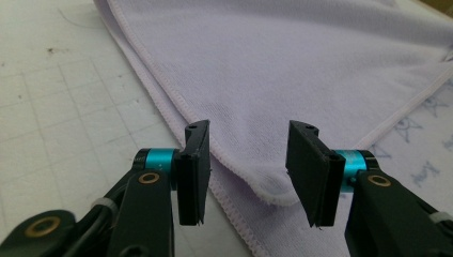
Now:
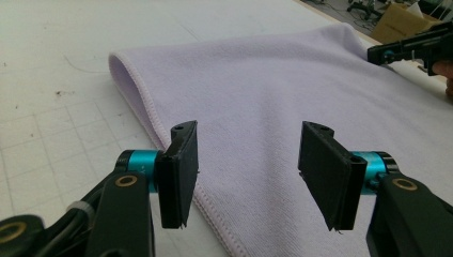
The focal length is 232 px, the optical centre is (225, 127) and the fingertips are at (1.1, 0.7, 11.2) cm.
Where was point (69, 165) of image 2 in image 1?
[61, 131]
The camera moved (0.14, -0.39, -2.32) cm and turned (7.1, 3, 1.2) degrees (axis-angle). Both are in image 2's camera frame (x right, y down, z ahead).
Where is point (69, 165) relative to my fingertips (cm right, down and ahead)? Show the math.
Match in image 1: (61, 131)
Lens distortion: small
With the camera's turn undone = (61, 131) rotated by (-7.1, -3, -1.2) degrees = (41, 164)
Parallax in x = 41 - 69 = -28 px
Pixels from centre = 41 - 225 = -184 px
Depth = (focal length × move right - pixels from centre × move ahead) / parallax = (232 × 0.14 - (-184) × (-2.32)) / (-28) = (32.48 - 426.88) / (-28) = -394.4 / (-28) = 14.1 cm
Right of the camera = (x - centre x) × depth / focal length = (69 - 225) × 14.1 / 232 = -9.5 cm
Down from the camera = (y - centre y) × depth / focal length = (165 - 127) × 14.1 / 232 = 2.3 cm
Offset = (right, down, depth) - fingertips = (-9.5, 2.3, 14.1) - (1.1, 0.7, 11.2) = (-10.6, 1.6, 2.9) cm
Between the fingers? no
